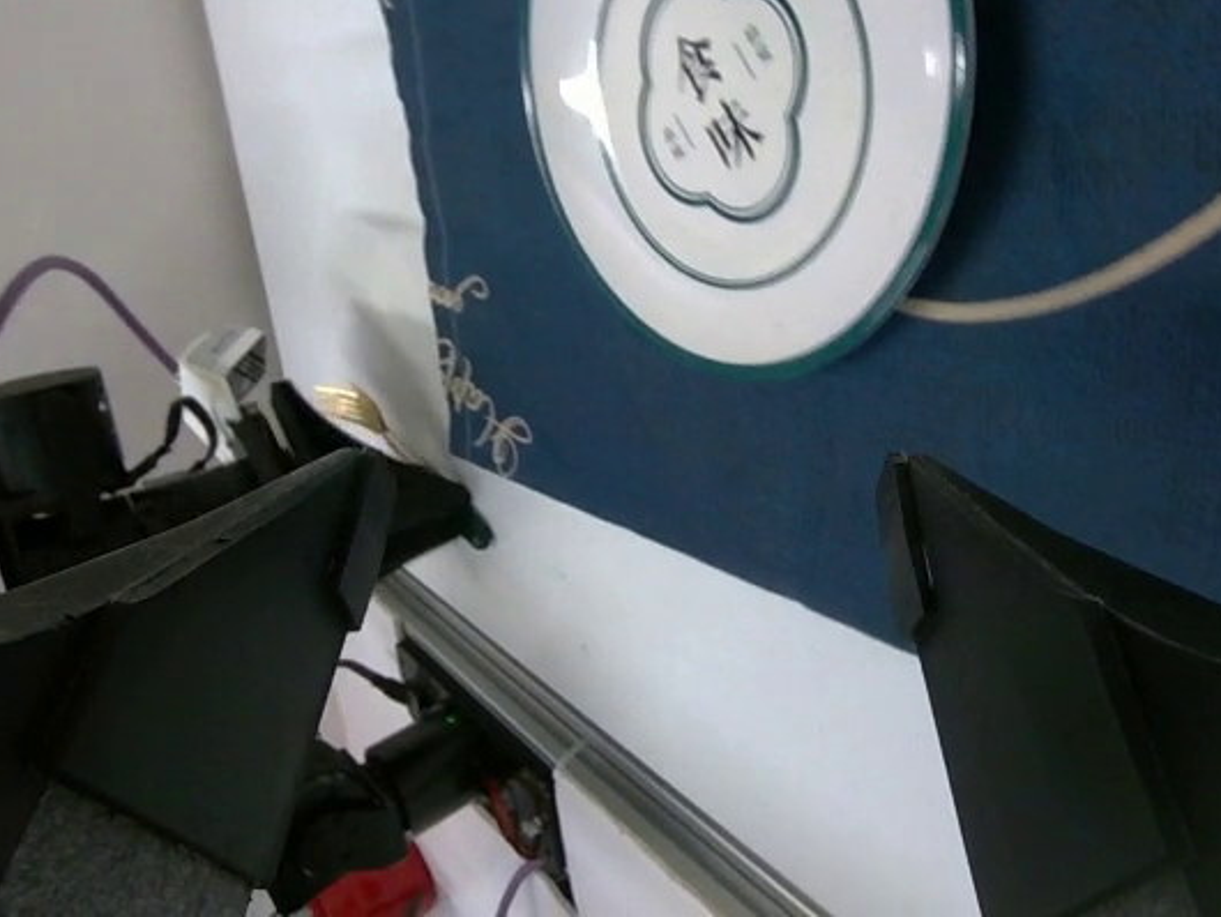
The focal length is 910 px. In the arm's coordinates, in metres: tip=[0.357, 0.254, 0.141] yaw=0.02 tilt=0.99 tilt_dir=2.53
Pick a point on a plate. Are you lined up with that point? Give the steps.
Plate: pixel (749, 42)
Where the gripper would land if it went straight down: (1019, 330)
Gap right in the picture ≈ -0.092 m
Gap up in the picture ≈ 0.064 m
Picture right, in the arm's axes = (cos(yaw), sin(yaw)) = (cos(0.02), sin(0.02)) = (1.000, 0.020)
Picture up, in the arm's axes = (-sin(yaw), cos(yaw)) = (-0.020, 1.000)
Move = gap right × picture right + gap up × picture up = -0.092 × (1.000, 0.020) + 0.064 × (-0.020, 1.000) = (-0.093, 0.062) m
New position = tip + move = (0.357, 0.254) + (-0.093, 0.062) = (0.264, 0.316) m
Distance to move = √((-0.093)² + 0.062²) = 0.112 m
Lined up (within 0.02 m)? 0.112 ≥ 0.02, so no
